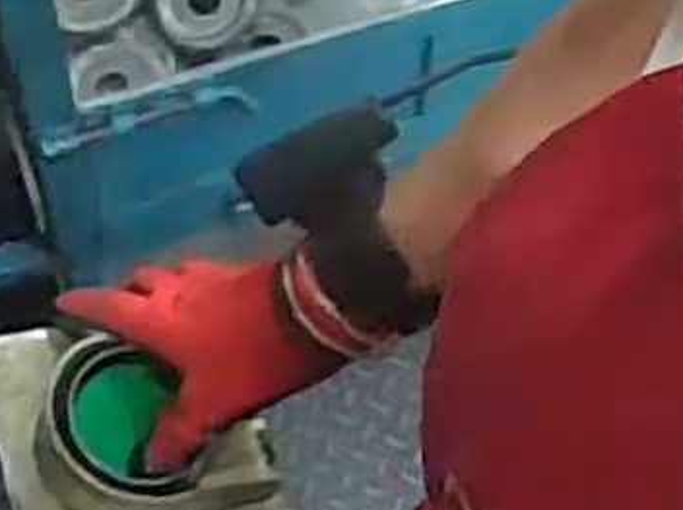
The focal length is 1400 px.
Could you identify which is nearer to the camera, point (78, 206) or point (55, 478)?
point (55, 478)

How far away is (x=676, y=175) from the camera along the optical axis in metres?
0.29

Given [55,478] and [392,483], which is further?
[392,483]

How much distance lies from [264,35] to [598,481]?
942mm

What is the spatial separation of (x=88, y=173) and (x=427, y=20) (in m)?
0.28

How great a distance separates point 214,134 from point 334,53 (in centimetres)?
11.2

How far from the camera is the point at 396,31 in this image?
100.4cm

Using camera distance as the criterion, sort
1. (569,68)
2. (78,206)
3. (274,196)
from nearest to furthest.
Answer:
(569,68) < (274,196) < (78,206)

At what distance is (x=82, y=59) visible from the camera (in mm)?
1171

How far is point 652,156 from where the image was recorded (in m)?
0.30

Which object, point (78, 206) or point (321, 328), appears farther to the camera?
point (78, 206)

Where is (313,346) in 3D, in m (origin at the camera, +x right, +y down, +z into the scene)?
(-0.012, 0.039, 0.600)

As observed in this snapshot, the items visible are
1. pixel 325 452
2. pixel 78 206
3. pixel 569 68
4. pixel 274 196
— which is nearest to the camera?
pixel 569 68

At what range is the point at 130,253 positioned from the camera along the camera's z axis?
3.882 ft

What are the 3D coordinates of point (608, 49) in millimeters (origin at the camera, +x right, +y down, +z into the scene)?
(95, -74, 509)

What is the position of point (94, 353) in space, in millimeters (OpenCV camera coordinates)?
(-115, 46, 646)

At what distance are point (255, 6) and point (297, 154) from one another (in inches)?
25.86

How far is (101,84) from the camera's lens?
1.18m

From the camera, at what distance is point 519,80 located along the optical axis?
0.53 meters

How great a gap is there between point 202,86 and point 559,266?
0.70m

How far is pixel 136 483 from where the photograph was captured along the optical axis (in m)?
0.63

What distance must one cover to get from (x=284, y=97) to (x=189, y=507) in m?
0.46

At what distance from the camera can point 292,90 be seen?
40.82 inches
